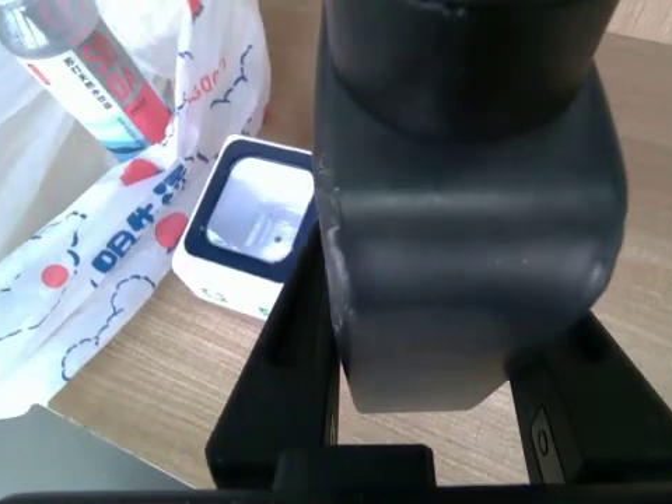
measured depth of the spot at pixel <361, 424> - 0.295 m.
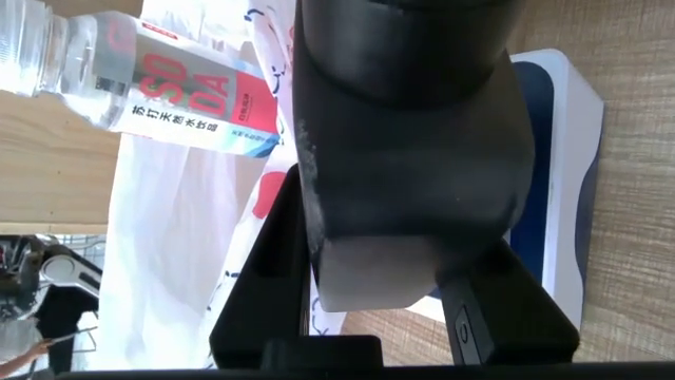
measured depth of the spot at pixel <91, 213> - 0.580 m.
